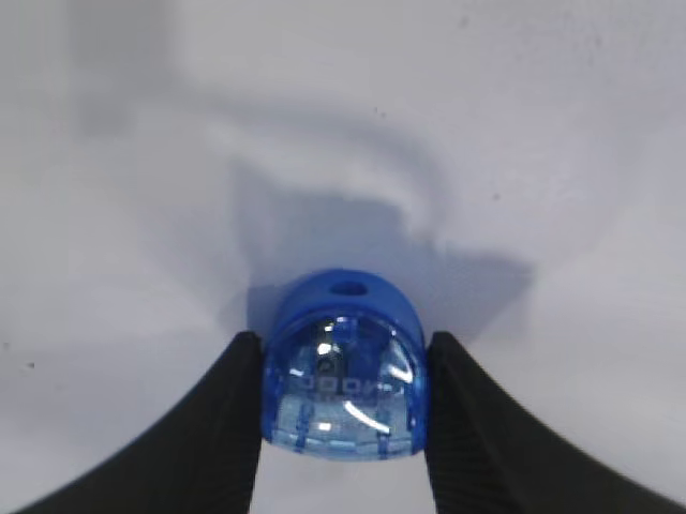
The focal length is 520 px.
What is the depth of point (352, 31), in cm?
10.3
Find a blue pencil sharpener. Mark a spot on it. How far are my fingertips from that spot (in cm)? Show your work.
Where the fingertips would meet: at (339, 346), depth ≈ 12.1 cm
Blue pencil sharpener: at (345, 369), depth ≈ 10.4 cm
Ahead = object depth - fingertip depth = 10.4 - 12.1 = -1.7 cm
Right of the fingertips ≈ 0.1 cm
Down from the fingertips ≈ 0.1 cm
Straight-line distance = √(ahead² + right² + down²) = √((-1.7)² + 0.1² + 0.1²) = 1.7 cm
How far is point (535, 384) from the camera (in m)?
0.128
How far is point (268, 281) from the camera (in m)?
0.119
